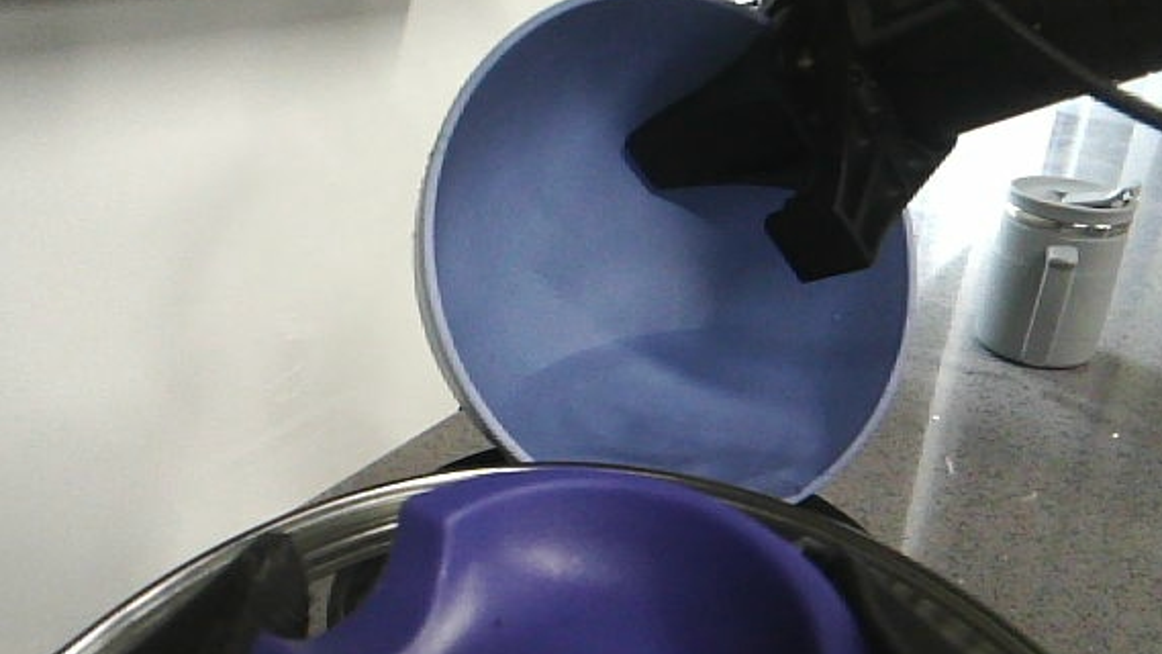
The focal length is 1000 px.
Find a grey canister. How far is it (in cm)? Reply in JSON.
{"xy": [1050, 268], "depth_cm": 70.9}
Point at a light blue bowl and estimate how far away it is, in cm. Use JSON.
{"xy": [619, 323], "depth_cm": 33.0}
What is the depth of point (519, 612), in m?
0.096
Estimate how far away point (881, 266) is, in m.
0.320
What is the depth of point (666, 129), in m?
0.323
